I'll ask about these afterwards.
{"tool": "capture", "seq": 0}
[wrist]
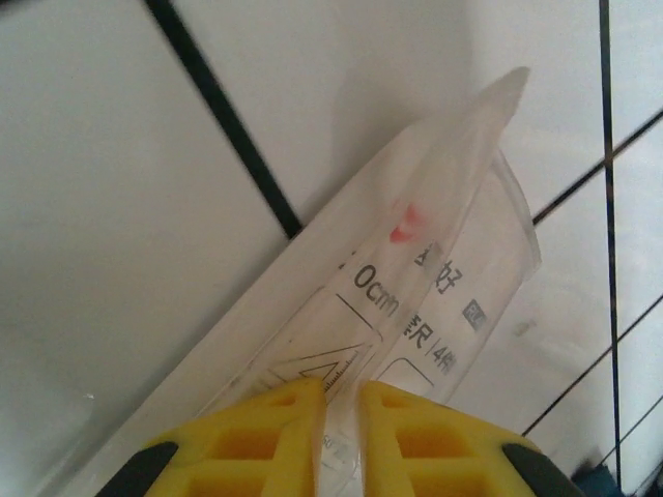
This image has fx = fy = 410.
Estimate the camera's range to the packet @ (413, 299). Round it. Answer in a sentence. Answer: It's roughly 0.10 meters from the lens.
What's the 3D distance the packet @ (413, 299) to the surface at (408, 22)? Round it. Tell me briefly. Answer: Just about 0.06 meters.
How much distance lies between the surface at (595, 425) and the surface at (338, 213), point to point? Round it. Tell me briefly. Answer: ~0.21 meters
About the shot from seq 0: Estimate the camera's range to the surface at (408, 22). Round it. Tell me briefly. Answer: About 0.08 meters from the camera.
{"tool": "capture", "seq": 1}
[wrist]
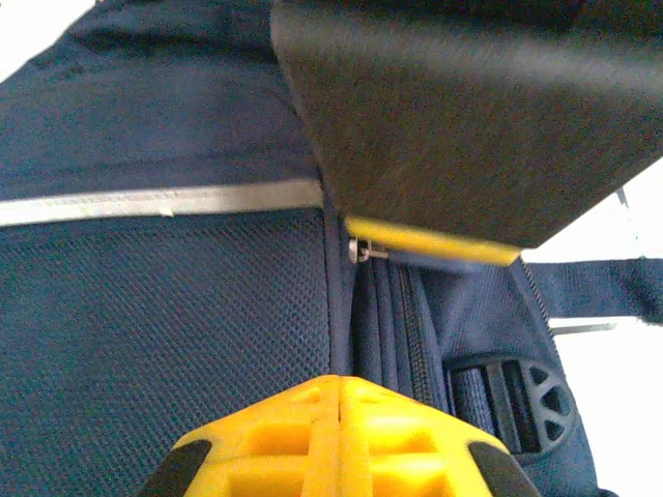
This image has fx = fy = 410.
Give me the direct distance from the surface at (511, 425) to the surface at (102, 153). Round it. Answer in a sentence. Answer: My estimate is 0.18 meters.
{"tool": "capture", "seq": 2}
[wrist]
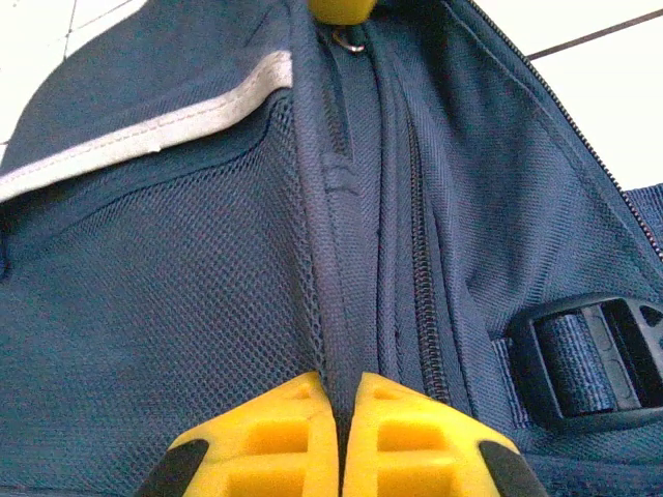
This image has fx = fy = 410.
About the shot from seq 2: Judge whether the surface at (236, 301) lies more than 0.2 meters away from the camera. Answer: No
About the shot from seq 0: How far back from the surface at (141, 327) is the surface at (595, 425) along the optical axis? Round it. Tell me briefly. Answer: Around 0.13 meters, I think.
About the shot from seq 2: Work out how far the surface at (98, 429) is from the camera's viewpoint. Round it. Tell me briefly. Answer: Estimated at 0.13 meters.
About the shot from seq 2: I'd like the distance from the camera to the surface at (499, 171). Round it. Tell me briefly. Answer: 0.16 meters.
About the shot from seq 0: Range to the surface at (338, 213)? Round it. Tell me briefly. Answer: Roughly 0.09 meters from the viewpoint.
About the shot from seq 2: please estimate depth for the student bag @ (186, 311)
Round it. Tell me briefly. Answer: About 0.12 meters.
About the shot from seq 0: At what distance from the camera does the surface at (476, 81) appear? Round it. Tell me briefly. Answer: Depth: 0.09 meters.
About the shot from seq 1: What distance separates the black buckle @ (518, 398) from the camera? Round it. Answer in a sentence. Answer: The depth is 0.12 meters.
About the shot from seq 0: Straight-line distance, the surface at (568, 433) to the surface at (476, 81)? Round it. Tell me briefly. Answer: roughly 0.18 meters
